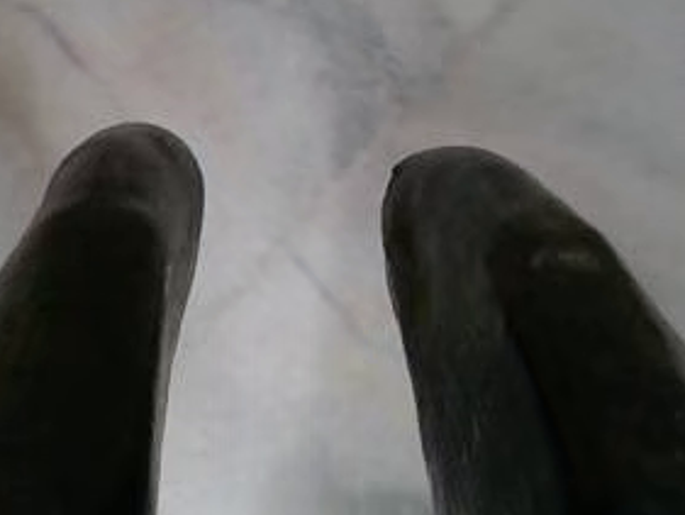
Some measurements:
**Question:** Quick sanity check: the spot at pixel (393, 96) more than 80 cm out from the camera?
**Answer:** No.

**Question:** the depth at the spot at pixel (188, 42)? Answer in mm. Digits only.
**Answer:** 634

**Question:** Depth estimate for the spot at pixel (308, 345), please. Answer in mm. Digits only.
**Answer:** 678

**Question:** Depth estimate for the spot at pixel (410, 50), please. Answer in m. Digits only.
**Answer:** 0.673

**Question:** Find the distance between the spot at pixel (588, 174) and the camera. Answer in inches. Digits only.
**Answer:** 28.3

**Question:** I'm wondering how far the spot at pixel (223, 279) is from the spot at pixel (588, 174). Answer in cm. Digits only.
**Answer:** 26.9

